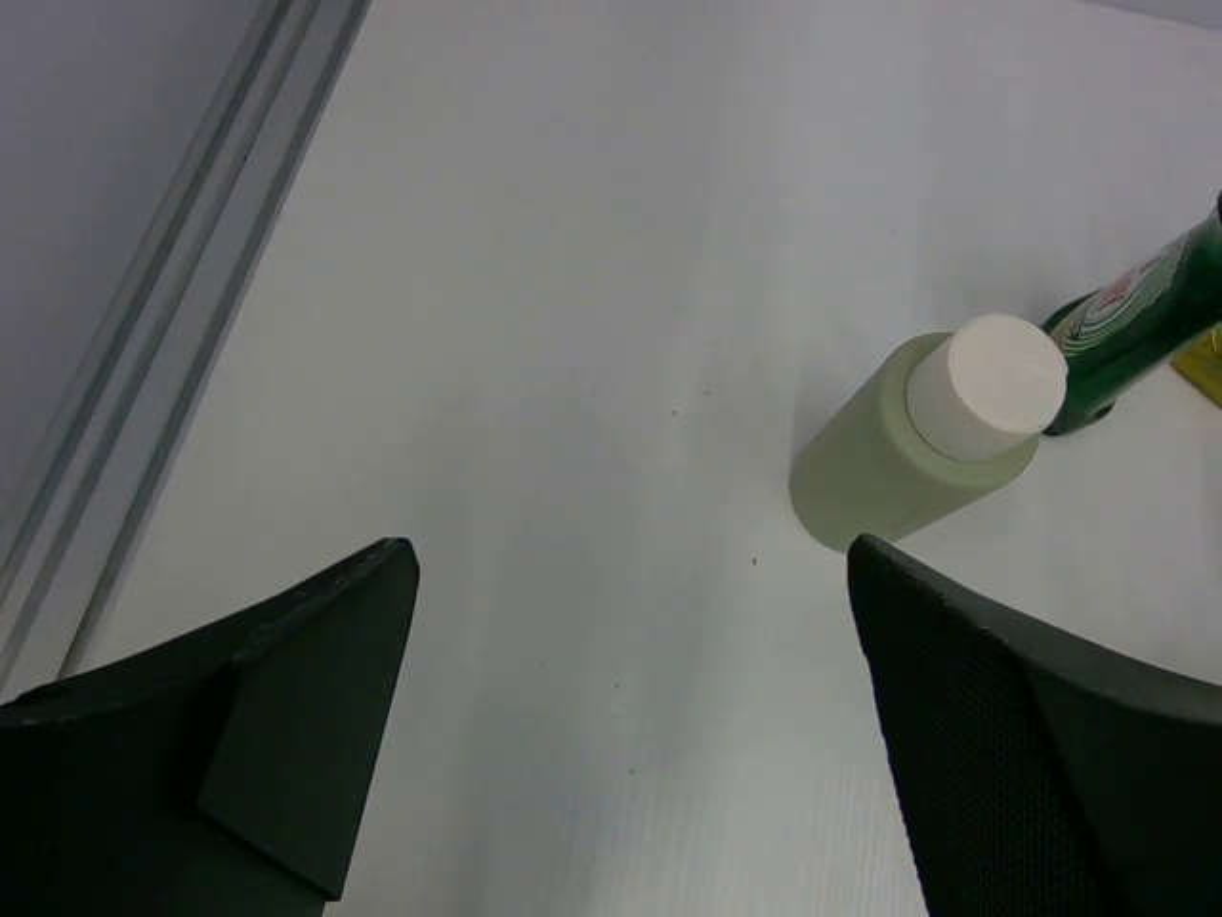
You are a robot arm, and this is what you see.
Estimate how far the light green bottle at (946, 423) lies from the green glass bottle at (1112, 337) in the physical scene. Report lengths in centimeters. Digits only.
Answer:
15.1
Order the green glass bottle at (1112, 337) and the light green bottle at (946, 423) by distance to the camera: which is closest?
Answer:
light green bottle
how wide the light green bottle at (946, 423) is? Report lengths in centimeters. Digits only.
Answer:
6.6
